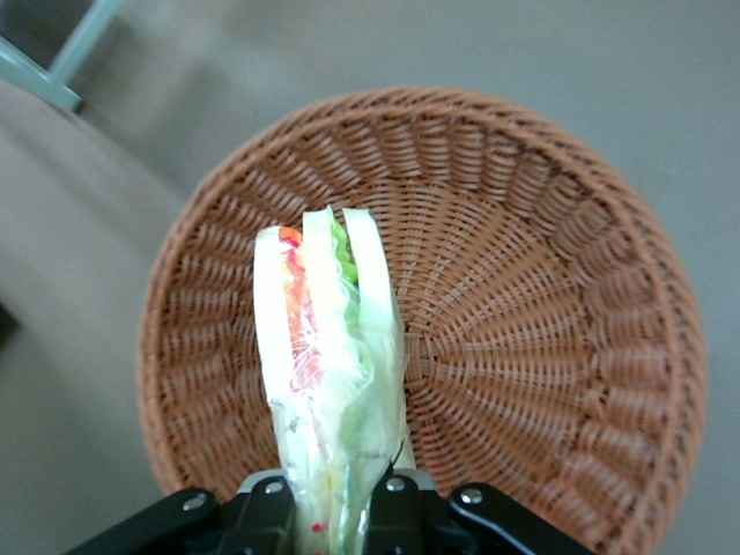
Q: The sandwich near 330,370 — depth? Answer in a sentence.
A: The sandwich near 330,370 lies at roughly 5.2 in from the camera.
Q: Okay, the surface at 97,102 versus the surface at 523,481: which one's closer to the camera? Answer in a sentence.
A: Of the two, the surface at 97,102 and the surface at 523,481, the one nearest the camera is the surface at 523,481.
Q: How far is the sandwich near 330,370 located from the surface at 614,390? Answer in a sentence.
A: Measured point to point, the sandwich near 330,370 and the surface at 614,390 are 7.3 in apart.
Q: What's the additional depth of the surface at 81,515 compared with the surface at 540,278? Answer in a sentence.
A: How much farther the surface at 81,515 is than the surface at 540,278 from the camera: 2.1 in.
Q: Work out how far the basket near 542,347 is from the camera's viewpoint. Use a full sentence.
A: The distance between the camera and the basket near 542,347 comes out to 10.2 in.
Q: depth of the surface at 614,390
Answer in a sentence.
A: The camera sees the surface at 614,390 at a depth of 9.6 in.
